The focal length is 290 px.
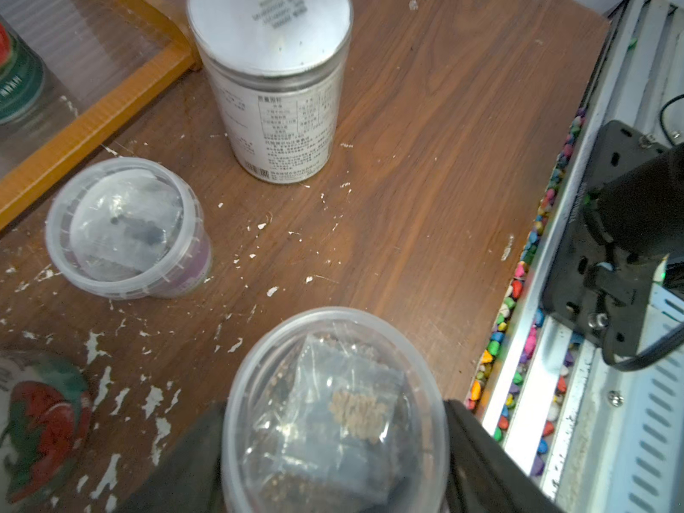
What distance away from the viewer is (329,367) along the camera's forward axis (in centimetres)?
9.1

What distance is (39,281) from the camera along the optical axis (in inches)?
7.16

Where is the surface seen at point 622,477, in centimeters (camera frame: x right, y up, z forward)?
(18.4, -13.7, 19.9)

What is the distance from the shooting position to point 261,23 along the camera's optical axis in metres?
0.14

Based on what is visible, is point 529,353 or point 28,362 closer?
point 28,362

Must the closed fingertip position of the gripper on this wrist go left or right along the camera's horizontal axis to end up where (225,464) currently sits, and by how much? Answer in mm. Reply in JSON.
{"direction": "left", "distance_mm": 27}

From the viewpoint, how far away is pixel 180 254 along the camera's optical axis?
139 mm

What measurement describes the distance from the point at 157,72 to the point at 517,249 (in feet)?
1.01

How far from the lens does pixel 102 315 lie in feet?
0.60

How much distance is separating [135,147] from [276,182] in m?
0.11

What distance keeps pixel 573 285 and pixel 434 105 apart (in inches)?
7.12

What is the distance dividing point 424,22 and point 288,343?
1.116ft

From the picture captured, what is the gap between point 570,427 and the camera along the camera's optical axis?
207 mm

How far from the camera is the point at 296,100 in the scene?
0.15 metres

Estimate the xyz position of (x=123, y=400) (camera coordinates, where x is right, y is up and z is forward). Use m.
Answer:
(-0.134, -0.083, 0.172)

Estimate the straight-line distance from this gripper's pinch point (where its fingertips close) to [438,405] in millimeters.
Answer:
35

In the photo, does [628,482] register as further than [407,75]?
No

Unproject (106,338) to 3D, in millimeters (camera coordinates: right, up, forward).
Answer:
(-152, -50, 179)

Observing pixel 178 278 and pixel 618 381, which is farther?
pixel 618 381

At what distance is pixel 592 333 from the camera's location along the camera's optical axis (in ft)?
0.72

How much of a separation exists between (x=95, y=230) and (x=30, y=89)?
0.474 feet

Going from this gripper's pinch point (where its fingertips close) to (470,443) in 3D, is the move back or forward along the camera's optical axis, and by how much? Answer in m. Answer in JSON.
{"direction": "back", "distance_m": 0.024}

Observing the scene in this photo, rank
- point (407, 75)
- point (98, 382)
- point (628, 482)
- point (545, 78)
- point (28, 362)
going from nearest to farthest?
1. point (28, 362)
2. point (98, 382)
3. point (628, 482)
4. point (407, 75)
5. point (545, 78)

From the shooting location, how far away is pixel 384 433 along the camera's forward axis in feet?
0.28

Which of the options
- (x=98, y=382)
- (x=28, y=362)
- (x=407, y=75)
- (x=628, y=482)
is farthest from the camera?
(x=407, y=75)

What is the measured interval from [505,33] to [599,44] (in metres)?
0.11

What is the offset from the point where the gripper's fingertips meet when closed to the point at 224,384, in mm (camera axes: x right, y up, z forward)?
(-71, -27, 86)
